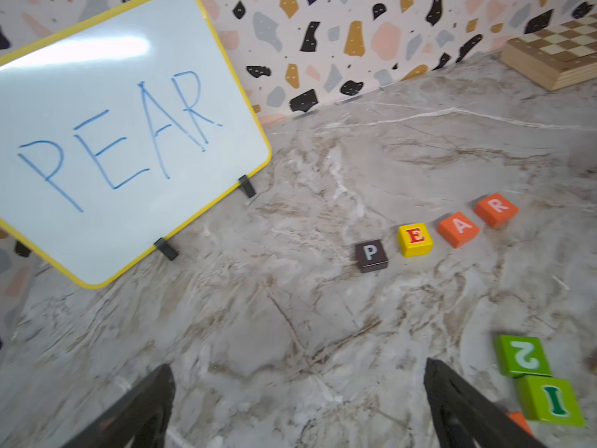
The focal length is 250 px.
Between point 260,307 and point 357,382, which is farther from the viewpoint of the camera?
point 260,307

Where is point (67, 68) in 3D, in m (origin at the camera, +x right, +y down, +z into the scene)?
(-0.228, -0.144, 0.258)

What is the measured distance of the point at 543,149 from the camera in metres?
0.339

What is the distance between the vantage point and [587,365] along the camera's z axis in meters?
0.202

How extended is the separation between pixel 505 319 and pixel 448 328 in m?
0.053

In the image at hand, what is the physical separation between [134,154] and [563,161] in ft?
1.761

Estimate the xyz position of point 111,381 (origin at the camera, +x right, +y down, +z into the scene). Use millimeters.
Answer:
(-200, 158, 265)

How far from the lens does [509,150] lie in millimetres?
349

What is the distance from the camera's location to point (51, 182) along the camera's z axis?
0.270m

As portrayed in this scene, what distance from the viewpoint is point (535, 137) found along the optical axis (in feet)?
1.160

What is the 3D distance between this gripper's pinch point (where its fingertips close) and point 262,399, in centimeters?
17.4

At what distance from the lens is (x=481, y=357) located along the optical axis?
0.219 meters

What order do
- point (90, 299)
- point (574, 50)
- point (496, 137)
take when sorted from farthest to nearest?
1. point (574, 50)
2. point (496, 137)
3. point (90, 299)

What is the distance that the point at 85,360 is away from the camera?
0.284 m

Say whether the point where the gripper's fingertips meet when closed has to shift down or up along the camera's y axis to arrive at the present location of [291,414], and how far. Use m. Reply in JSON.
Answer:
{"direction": "down", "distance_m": 0.107}

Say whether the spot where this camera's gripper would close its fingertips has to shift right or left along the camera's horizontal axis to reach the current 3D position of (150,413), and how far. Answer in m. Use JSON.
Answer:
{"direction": "left", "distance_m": 0.047}

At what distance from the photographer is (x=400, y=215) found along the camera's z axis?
0.320 metres

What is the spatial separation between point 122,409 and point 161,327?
0.255 meters

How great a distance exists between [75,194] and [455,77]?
2.005 ft

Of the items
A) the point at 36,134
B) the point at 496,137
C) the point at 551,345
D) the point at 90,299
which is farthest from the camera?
the point at 496,137

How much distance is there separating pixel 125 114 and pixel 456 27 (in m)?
0.583

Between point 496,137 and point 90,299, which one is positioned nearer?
point 90,299

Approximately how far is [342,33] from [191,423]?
558 millimetres

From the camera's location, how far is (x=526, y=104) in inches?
15.54

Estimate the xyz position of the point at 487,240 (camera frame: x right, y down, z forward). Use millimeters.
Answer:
(215, 18, 281)

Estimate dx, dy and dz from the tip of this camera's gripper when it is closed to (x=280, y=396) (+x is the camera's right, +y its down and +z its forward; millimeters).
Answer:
(-18, 97, 136)
